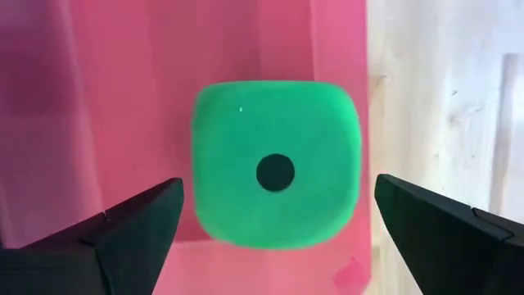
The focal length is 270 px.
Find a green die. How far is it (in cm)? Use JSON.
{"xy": [276, 173], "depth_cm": 11.8}
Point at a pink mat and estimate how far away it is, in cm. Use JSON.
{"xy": [132, 98], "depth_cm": 19.0}
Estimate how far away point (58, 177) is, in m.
0.18
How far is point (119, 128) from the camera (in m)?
0.19
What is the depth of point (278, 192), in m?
0.12
